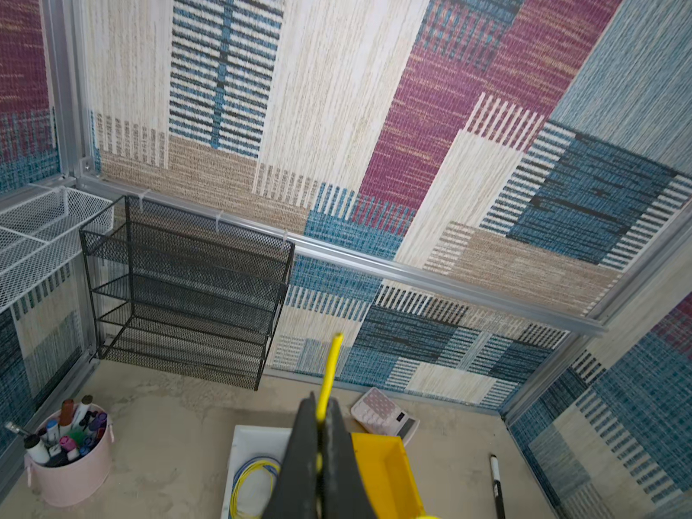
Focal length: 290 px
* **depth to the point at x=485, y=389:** 939 mm
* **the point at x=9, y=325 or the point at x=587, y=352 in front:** The point at x=9, y=325
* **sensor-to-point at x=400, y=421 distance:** 766 mm
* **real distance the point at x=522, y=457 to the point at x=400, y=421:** 383 mm
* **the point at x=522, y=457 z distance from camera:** 862 mm
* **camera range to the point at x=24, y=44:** 352 mm
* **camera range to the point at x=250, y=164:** 528 mm
